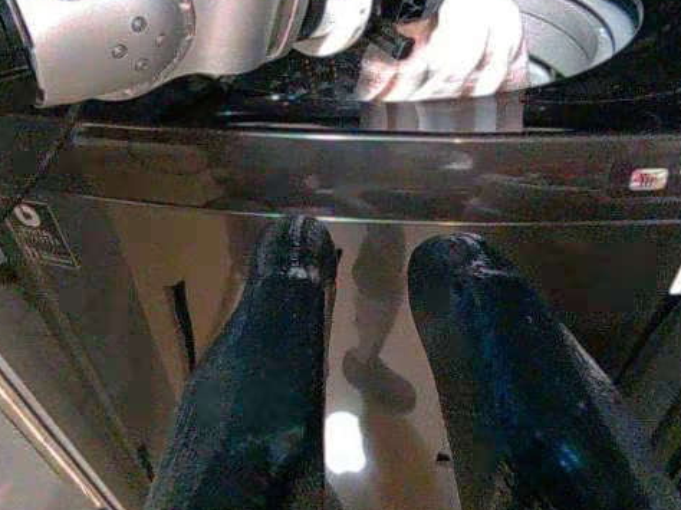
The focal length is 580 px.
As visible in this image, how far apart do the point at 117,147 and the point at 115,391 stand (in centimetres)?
25.9

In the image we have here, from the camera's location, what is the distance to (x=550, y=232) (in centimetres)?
32.4

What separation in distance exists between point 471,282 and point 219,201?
27.0cm

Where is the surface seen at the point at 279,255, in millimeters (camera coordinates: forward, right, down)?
(84, -9, 0)

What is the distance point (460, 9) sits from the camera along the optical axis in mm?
293

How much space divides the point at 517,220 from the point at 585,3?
362mm

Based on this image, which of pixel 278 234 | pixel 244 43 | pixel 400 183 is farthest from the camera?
pixel 400 183

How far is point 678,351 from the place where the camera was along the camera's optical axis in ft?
1.274

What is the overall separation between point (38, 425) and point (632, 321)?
0.517 metres

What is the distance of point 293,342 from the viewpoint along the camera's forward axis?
0.067 metres

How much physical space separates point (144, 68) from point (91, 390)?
0.377m

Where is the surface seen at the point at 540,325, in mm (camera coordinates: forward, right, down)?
(74, 25, 9)

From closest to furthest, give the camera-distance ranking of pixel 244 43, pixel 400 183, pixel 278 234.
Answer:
pixel 278 234, pixel 244 43, pixel 400 183

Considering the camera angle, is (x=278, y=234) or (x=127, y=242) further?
(x=127, y=242)

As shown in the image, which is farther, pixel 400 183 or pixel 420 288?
pixel 400 183

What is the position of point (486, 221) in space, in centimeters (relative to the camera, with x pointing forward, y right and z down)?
(31.8, 7.9, -1.8)

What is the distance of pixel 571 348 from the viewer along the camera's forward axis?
2.87 inches

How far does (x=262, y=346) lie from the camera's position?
0.218ft

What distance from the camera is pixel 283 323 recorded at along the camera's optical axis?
0.070m

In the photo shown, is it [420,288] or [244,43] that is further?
[244,43]

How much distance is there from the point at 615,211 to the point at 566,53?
381mm

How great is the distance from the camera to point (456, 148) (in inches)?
11.51

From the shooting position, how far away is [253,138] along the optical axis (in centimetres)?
30.2
